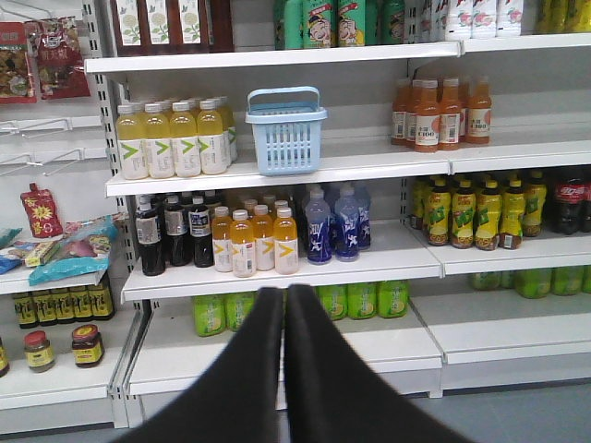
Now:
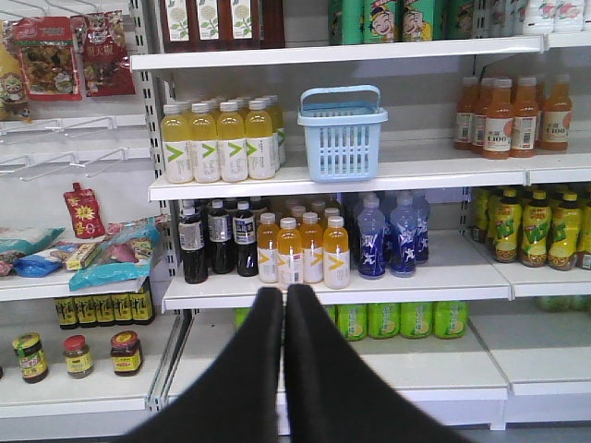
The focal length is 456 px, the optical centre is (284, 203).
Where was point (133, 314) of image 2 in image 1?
[93, 310]
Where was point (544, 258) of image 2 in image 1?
[471, 240]
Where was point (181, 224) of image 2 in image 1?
[138, 219]
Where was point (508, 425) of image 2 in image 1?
[444, 392]
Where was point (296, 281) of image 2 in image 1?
[250, 268]
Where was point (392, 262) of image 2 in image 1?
[338, 248]
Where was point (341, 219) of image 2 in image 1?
[289, 209]
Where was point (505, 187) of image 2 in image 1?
[436, 178]
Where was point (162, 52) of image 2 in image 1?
[115, 55]
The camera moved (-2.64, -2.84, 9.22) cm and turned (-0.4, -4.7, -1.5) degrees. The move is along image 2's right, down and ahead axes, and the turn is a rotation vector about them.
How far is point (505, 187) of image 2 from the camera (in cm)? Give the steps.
Same point in image 1: (436, 178)
Lens distortion: small
With the camera's turn undone = (436, 178) rotated by (0.4, 4.7, 1.5) degrees = (480, 179)
Parallax in x = 480 - 505 = -25 px
Pixels from centre = 480 - 284 = 196 px
Depth = (focal length * move right - pixels from centre * move ahead) / parallax = (456 * (-2.64) - 196 * 9.22) / (-25) = (-1203.84 - 1807.12) / (-25) = -3010.96 / (-25) = 120.4 cm
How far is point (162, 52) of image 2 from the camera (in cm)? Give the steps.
Same point in image 1: (115, 55)
Lens distortion: small
With the camera's turn undone = (115, 55) rotated by (0.4, 4.7, 1.5) degrees = (160, 52)
Parallax in x = 160 - 162 = -2 px, too small to triangulate
Depth by eye ~ 132.7 cm
